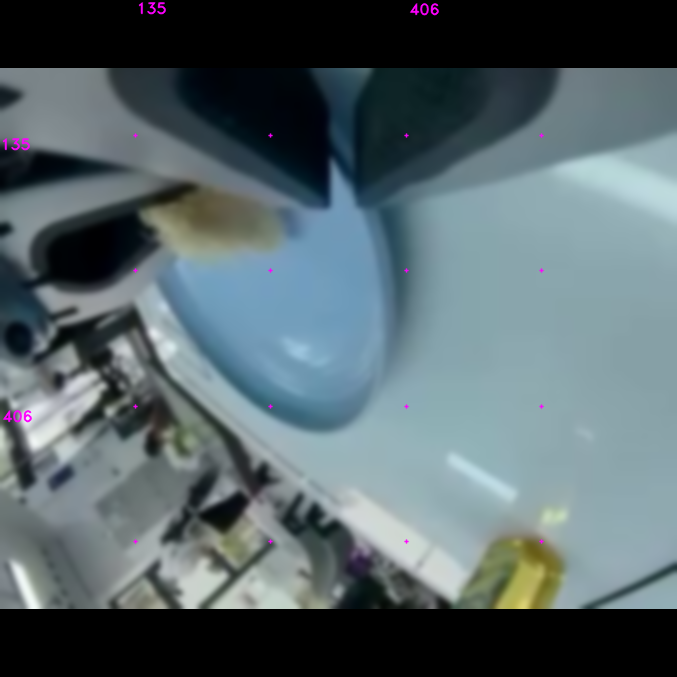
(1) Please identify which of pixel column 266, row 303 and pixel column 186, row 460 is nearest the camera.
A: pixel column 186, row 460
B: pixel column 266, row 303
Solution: B
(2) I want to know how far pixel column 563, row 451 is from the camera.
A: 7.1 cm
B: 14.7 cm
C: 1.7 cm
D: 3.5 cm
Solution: B
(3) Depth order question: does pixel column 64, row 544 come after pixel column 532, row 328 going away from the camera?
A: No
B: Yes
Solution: B
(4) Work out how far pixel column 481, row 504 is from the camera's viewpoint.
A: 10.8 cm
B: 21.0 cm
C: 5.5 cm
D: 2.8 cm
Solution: B
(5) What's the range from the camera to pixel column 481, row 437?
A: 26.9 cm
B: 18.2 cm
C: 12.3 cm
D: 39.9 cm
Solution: B
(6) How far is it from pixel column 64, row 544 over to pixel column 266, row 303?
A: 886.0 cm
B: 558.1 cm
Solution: B
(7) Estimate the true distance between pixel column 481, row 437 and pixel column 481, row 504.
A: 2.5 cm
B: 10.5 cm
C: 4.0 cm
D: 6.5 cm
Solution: D
